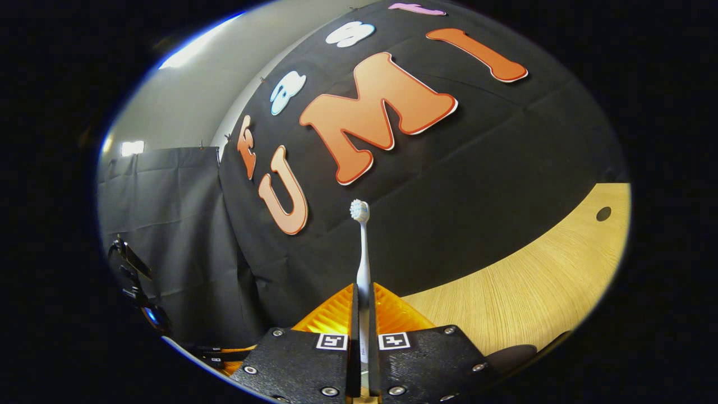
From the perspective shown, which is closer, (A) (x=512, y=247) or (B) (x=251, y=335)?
(A) (x=512, y=247)

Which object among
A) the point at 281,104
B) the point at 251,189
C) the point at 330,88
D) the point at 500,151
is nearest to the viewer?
the point at 500,151

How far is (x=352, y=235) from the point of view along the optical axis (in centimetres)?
55.6

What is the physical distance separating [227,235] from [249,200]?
0.28 metres

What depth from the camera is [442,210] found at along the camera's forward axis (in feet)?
1.32

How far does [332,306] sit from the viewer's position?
10.8cm

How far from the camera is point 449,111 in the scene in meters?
0.32

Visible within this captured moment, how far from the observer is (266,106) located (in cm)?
65.1

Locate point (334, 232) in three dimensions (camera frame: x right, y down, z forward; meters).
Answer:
(-0.068, 0.048, 0.592)

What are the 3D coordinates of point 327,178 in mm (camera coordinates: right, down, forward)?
(-88, -145, 556)

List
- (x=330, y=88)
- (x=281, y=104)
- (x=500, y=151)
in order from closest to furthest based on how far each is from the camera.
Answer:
1. (x=500, y=151)
2. (x=330, y=88)
3. (x=281, y=104)

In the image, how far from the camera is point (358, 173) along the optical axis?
489 mm

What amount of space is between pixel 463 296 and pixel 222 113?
8.031 ft

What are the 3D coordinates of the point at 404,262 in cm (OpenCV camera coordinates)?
(13.3, 13.5, 48.4)

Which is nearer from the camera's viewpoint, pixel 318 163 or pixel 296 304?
pixel 318 163

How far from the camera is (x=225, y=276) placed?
2.338ft

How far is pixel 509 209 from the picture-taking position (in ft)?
1.04

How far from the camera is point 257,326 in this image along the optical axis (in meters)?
0.64

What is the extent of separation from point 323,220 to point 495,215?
50.4 cm

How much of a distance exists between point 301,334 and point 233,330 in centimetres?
100.5

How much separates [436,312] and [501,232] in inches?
10.22

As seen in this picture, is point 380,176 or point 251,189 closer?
point 380,176

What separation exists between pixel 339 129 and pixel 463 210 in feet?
1.36
